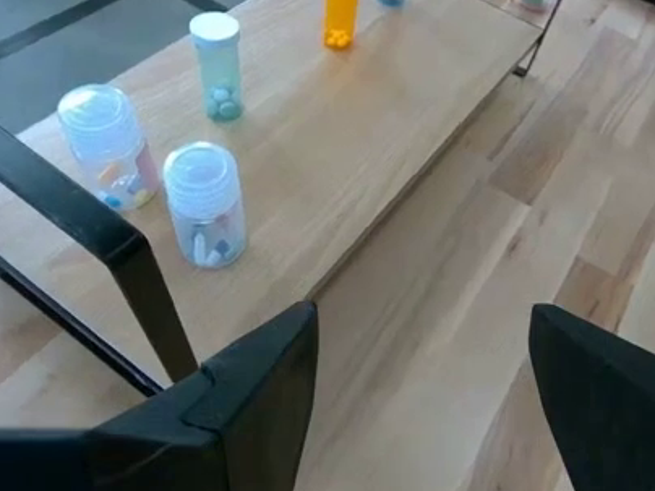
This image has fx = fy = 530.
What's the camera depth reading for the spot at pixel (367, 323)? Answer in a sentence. The picture puts the spot at pixel (367, 323) at a depth of 31.0 cm.
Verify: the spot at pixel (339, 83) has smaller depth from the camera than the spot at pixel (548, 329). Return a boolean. false
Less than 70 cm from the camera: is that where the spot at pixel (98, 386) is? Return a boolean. true
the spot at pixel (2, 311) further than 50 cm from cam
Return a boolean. false
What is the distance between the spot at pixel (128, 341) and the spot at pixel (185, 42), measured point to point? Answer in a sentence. The spot at pixel (185, 42) lies at a distance from the spot at pixel (128, 341) of about 22.2 cm.
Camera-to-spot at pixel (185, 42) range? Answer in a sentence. From the lens, the spot at pixel (185, 42) is about 37.6 cm away.
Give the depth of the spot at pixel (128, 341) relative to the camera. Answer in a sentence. From where the picture was taken, the spot at pixel (128, 341) is about 25.6 cm away.
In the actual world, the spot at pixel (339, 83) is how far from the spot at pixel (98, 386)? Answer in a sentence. Measured in 3D, the distance from the spot at pixel (339, 83) to the spot at pixel (98, 386) is 23.4 cm.
